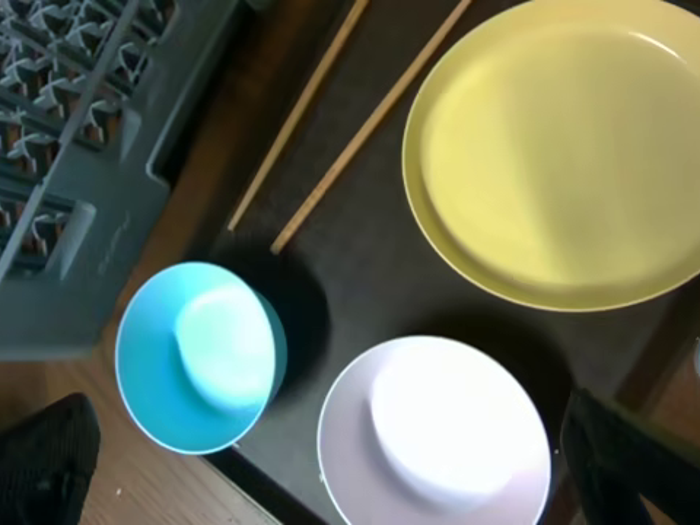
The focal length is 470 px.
- Find which of the surface at column 401, row 101 and the surface at column 95, row 336 lies farther from the camera.
- The surface at column 95, row 336
- Find which of the surface at column 21, row 183 and the surface at column 541, row 489 lies farther from the camera.
- The surface at column 21, row 183
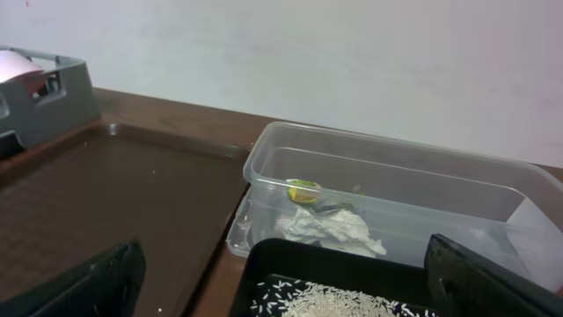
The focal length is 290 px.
- Find which of the surface at column 247, row 78 and the surface at column 412, row 276 lies farther from the camera.
- The surface at column 247, row 78
- Find which of the surface at column 91, row 202 and the surface at column 342, row 113 lies farther from the camera.
- The surface at column 342, row 113
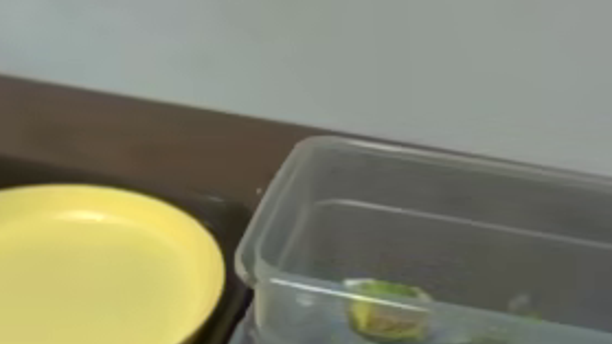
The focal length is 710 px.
- Find which of the surface at column 132, row 202 and the surface at column 380, row 79 lies farther from the camera.
- The surface at column 380, row 79
